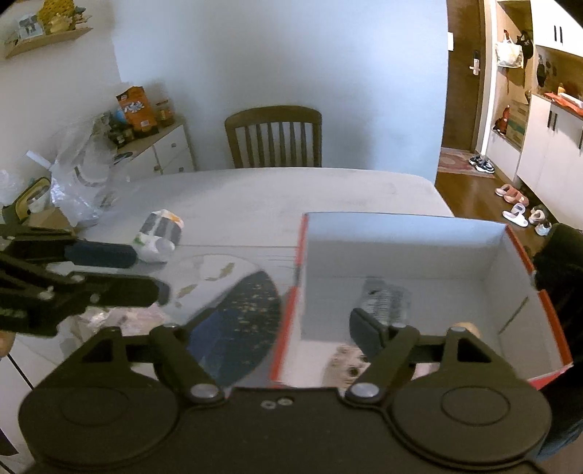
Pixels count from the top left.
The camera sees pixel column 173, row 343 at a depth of 8 centimetres.
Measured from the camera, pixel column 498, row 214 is 163 centimetres away.
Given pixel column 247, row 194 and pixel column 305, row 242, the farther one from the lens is pixel column 247, row 194.
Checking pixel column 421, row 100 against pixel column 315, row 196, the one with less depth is pixel column 315, row 196.
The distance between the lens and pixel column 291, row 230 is 48 centimetres.
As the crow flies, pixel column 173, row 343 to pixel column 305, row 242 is 24 centimetres.
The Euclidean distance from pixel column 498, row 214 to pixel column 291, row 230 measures 204 centimetres.
